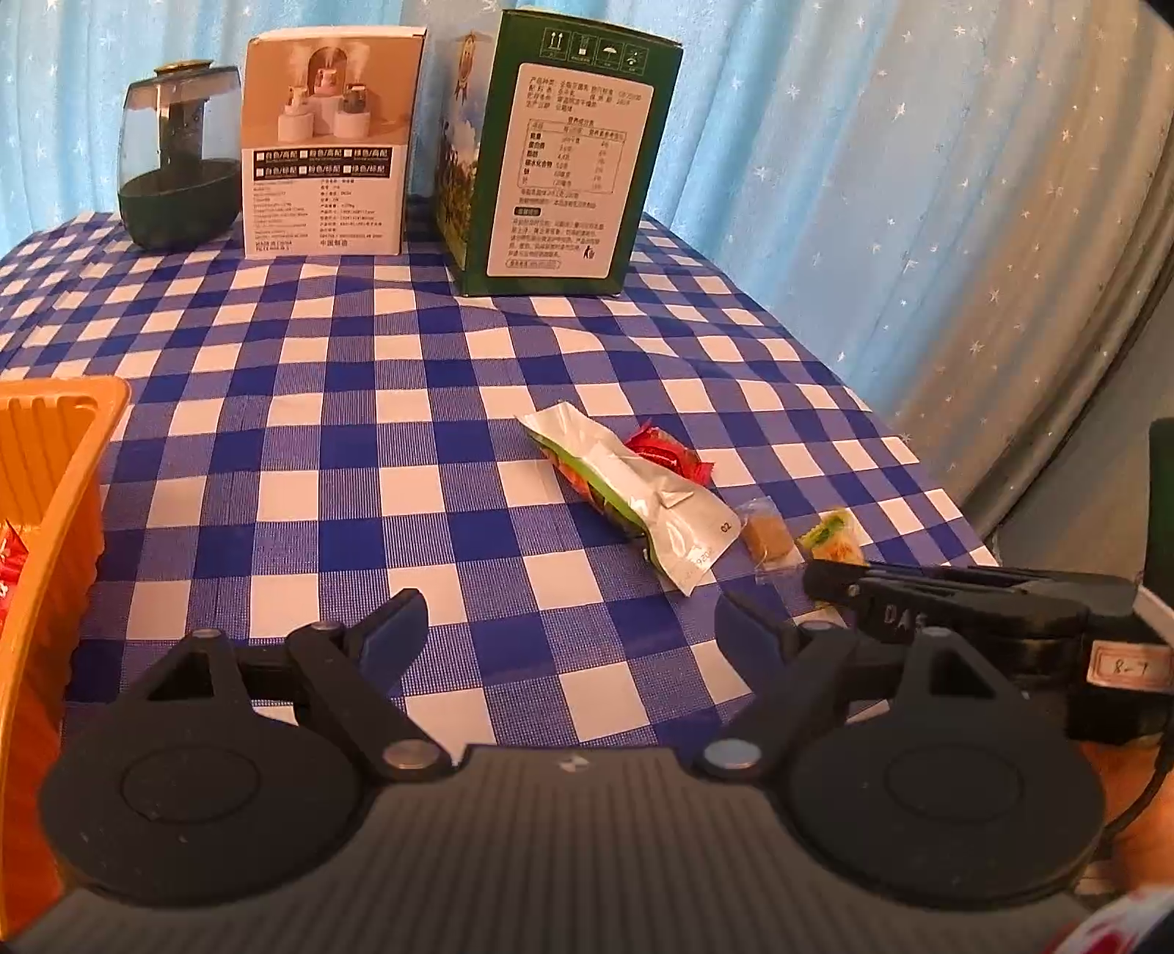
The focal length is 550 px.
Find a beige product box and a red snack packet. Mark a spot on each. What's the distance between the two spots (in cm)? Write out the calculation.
Beige product box: at (328, 104), depth ≈ 30.1 cm
Red snack packet: at (650, 442), depth ≈ 26.9 cm
Gap in the image plane ≈ 32.6 cm
Depth gap = 30.1 − 26.9 = 3.2 cm
Straight-line distance = √(gap in the image plane² + depth gap²) = √(32.6² + 3.2²) = 32.8 cm
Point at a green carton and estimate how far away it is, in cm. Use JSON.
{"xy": [556, 107], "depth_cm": 28.8}
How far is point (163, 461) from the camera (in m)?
0.208
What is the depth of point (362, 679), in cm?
7.6
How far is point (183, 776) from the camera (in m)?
0.046
